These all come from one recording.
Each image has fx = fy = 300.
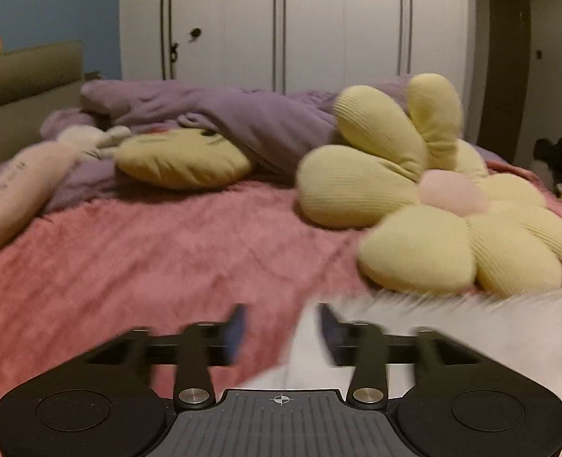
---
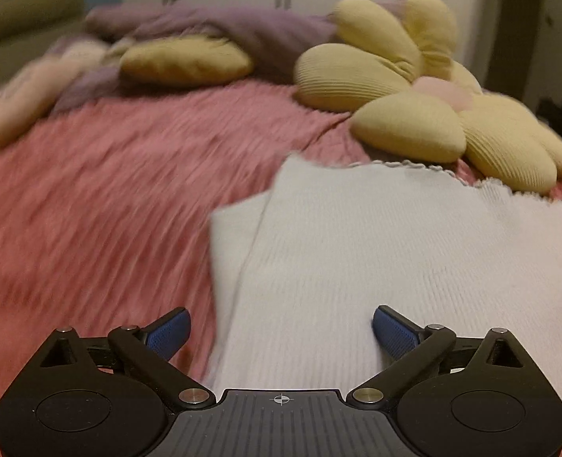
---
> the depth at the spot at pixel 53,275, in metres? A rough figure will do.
0.19m
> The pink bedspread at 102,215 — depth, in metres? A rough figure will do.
0.24m
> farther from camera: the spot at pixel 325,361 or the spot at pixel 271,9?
the spot at pixel 271,9
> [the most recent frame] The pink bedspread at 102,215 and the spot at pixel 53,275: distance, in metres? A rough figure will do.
0.08m
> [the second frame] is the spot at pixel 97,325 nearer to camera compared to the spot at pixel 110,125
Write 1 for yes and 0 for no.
1
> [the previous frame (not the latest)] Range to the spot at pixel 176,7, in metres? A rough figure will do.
1.56m
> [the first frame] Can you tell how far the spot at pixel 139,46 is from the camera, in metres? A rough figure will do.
1.73m
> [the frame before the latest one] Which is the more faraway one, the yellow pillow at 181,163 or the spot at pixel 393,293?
the yellow pillow at 181,163
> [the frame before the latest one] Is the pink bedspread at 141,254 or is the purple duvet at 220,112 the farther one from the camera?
the purple duvet
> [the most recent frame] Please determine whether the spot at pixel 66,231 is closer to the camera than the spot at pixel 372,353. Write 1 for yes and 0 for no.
0
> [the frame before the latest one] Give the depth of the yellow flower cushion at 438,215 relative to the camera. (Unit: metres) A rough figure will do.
0.36m
